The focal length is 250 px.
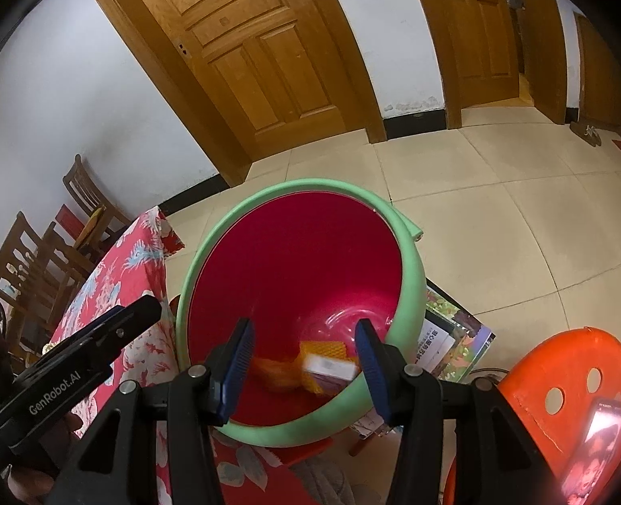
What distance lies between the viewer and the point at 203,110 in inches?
45.20

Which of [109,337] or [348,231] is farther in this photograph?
[348,231]

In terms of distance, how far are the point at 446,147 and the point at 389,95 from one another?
373 mm

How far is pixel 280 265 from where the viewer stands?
1.078ft

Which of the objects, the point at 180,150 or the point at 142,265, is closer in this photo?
the point at 142,265

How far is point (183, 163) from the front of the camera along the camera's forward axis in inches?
53.19

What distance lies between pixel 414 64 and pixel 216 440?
1.35 m

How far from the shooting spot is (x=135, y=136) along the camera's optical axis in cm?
113.4

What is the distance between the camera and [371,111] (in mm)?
1052

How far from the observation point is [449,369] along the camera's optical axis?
0.30 m

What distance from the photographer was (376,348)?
0.09m

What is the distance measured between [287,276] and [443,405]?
0.29 meters

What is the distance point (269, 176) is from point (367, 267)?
3.911 feet

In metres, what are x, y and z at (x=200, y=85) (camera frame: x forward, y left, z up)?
(1.108, 0.640, 0.994)

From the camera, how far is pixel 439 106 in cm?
98.1

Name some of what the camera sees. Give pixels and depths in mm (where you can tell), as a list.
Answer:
- phone (597, 444)
- orange net (327, 350)
- orange stool (548, 368)
- printed booklet (456, 340): 318 mm

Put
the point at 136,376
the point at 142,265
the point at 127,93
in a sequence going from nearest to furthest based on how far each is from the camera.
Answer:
1. the point at 136,376
2. the point at 142,265
3. the point at 127,93

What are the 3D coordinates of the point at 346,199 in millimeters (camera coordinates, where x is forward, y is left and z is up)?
(231, -35, 51)
